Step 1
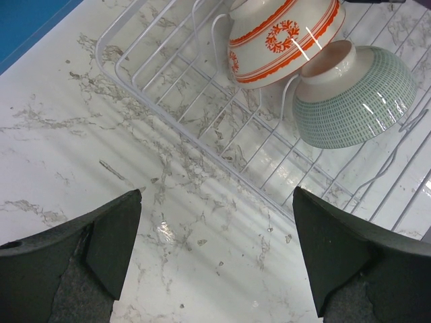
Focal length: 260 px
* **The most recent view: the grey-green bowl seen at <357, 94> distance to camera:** 21.3 cm
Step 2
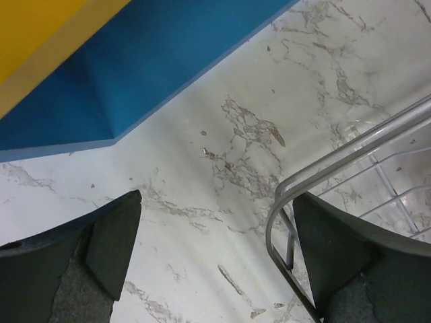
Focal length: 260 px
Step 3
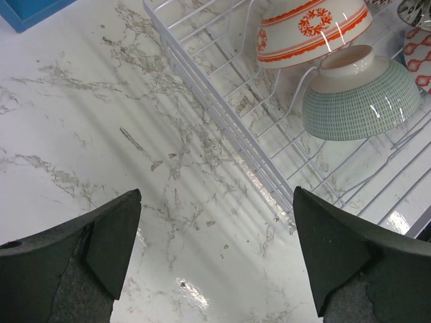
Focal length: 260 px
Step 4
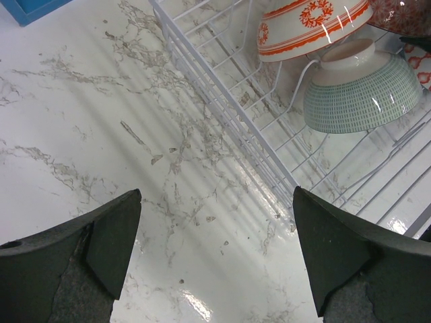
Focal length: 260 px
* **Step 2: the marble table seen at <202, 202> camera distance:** 23.3 cm
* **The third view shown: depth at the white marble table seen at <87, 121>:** 28.8 cm
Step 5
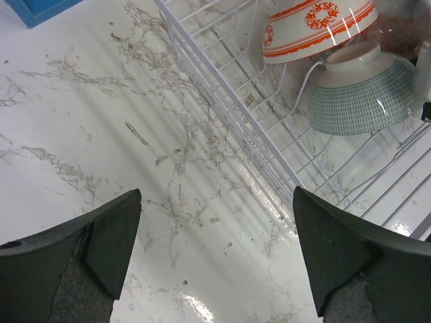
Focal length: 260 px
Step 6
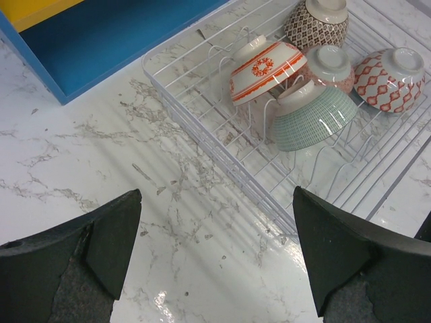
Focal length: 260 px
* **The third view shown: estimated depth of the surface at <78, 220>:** 9.9 cm
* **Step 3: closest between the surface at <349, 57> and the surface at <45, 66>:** The surface at <349, 57>
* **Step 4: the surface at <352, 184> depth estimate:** 34.7 cm
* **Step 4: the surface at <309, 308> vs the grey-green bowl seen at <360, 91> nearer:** The grey-green bowl seen at <360, 91>
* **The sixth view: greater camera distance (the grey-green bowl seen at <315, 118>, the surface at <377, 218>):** The surface at <377, 218>
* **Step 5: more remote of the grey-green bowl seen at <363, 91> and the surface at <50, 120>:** The surface at <50, 120>
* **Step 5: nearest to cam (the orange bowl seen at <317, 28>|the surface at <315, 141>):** The orange bowl seen at <317, 28>
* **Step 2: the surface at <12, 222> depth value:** 26.6 cm
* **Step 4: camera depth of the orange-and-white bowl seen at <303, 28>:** 22.8 cm
